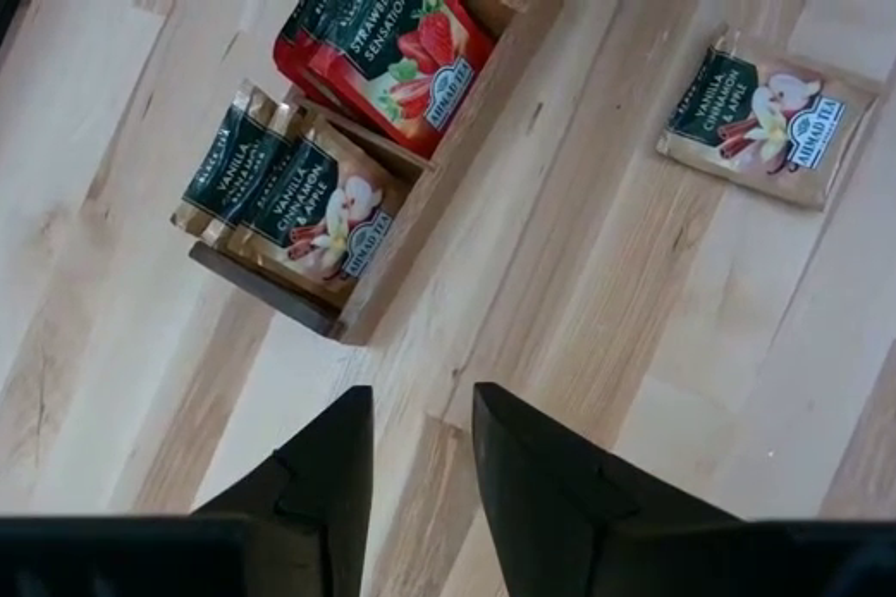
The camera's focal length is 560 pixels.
Q1. lateral delta fingertips to the wooden tray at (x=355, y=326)
[centimeters] Round it.
A1. left 2

Q2. How far forward until the jaws are level with the wooden tray in centimeters? Round it. Digits only.
A2. 12

